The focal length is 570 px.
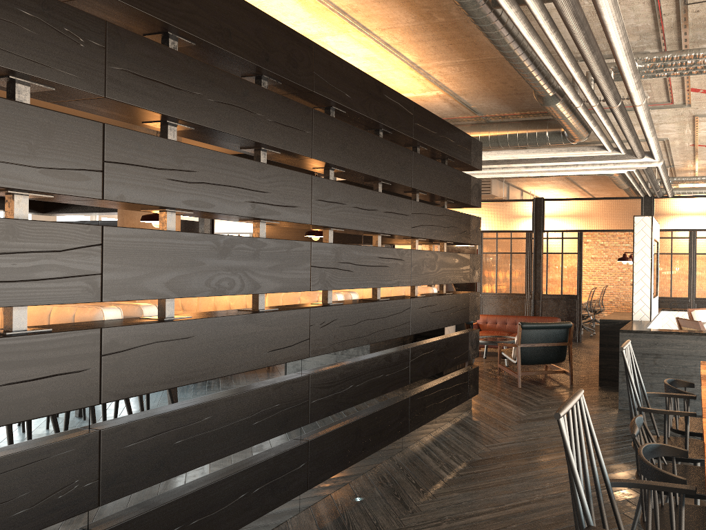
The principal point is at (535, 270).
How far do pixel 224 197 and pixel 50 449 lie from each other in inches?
48.2

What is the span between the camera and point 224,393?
2.80m

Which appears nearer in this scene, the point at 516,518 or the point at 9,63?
the point at 9,63

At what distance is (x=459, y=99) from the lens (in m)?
5.58

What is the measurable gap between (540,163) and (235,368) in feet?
15.6

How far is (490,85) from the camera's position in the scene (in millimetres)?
5213

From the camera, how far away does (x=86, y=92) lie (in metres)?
2.11

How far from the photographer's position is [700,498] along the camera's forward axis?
2513 mm

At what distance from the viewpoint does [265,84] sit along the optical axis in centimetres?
313

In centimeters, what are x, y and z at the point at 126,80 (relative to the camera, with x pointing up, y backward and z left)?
(74, -224, 160)

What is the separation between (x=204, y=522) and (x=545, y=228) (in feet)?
27.1

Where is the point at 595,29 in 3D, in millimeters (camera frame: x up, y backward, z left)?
(1666, -3960, -412)

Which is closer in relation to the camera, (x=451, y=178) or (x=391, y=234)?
(x=391, y=234)

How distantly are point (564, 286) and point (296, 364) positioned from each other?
840 centimetres

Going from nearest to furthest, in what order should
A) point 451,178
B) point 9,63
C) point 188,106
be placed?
point 9,63 → point 188,106 → point 451,178

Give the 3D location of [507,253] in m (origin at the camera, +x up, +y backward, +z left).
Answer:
(0.35, -11.79, 0.57)

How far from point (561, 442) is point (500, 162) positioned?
3.51 metres

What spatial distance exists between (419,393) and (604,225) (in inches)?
244

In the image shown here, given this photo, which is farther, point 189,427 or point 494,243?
point 494,243

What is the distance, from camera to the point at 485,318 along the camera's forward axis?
10.0 m

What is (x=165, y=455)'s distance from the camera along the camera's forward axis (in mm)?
2436

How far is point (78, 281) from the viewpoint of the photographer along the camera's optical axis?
2079 millimetres

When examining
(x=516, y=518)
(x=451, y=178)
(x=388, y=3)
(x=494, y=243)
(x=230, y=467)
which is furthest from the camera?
(x=494, y=243)
